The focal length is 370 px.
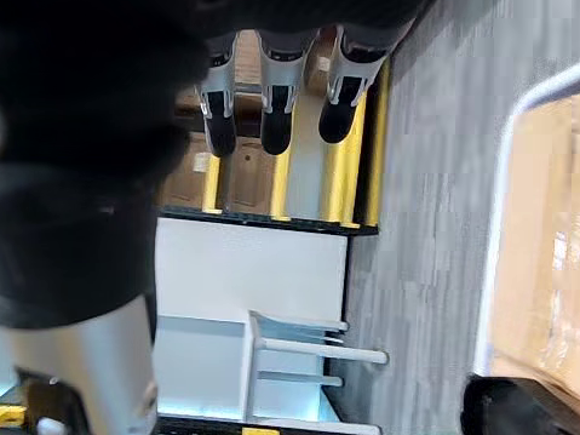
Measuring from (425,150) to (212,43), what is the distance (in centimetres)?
170.2

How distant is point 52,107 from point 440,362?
156.6 cm

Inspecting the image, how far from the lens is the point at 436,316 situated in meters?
1.460

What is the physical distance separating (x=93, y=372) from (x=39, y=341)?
15 millimetres

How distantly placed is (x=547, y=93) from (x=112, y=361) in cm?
43.1

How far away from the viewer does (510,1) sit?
1.140m

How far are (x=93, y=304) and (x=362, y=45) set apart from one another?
0.315 ft

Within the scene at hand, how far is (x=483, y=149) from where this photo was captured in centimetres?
123.4

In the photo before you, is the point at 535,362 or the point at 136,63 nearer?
the point at 136,63

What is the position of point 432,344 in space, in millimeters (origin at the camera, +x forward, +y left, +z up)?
(1465, -536, -482)

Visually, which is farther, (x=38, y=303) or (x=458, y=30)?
(x=458, y=30)

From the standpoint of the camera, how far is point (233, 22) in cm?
6.2

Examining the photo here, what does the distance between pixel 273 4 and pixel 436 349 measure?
157.3 centimetres

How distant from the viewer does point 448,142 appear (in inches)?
57.50

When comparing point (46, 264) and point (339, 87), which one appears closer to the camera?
point (46, 264)

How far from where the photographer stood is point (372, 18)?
75 millimetres

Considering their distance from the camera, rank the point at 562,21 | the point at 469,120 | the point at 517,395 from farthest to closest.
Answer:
the point at 469,120 > the point at 562,21 > the point at 517,395

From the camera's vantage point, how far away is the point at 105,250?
62 mm

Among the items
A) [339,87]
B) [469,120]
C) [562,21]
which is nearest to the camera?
[339,87]

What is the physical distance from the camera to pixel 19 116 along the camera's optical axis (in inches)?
1.84

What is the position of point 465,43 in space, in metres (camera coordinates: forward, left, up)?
(1.385, -0.634, 0.638)

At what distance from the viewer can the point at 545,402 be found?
0.889ft

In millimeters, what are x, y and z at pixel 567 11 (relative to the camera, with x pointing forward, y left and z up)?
(926, -664, 497)
